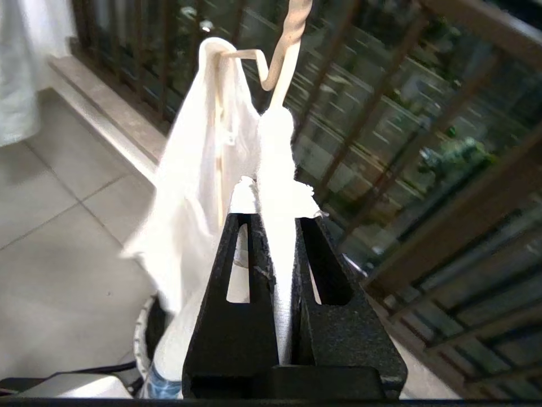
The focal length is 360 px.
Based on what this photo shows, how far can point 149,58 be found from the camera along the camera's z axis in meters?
1.191

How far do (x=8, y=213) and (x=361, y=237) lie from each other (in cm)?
128.2

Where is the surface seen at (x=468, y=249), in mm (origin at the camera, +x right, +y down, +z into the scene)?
(432, 101, 841)

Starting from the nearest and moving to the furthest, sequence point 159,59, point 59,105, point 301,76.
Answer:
point 301,76, point 159,59, point 59,105

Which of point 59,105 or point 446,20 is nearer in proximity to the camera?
point 446,20

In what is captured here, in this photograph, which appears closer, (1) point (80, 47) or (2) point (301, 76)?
(2) point (301, 76)

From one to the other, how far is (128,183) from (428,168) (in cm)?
114.8

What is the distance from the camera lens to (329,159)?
36.78 inches

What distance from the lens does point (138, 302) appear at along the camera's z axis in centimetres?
123.3

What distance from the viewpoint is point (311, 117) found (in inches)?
35.07

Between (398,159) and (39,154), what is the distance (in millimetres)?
1419

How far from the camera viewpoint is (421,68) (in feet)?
2.180

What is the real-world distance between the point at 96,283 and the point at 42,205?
0.409m

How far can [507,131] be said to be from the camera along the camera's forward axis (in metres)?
0.643

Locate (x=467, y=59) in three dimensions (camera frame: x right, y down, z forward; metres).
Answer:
(0.310, -0.229, 0.605)

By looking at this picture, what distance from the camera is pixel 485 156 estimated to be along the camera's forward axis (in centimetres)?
69.2

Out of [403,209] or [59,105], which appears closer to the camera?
[403,209]

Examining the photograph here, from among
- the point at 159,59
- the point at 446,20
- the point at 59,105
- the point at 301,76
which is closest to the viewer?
the point at 446,20

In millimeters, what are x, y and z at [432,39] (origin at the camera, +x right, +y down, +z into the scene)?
(263, -271, 623)

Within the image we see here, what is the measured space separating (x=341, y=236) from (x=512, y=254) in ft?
1.340

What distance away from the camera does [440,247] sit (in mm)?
865

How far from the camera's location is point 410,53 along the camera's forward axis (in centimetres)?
66.0

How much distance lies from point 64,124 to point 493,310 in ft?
5.626
